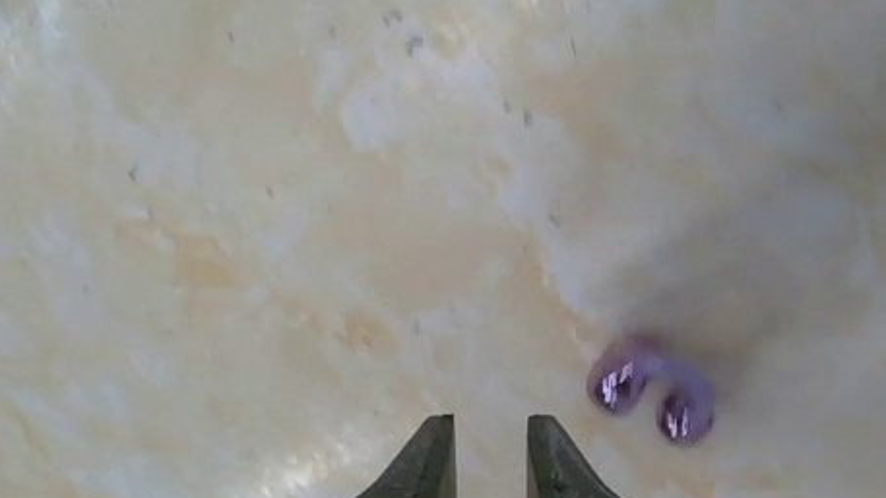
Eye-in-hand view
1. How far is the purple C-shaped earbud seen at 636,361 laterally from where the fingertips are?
Approximately 32 millimetres to the right.
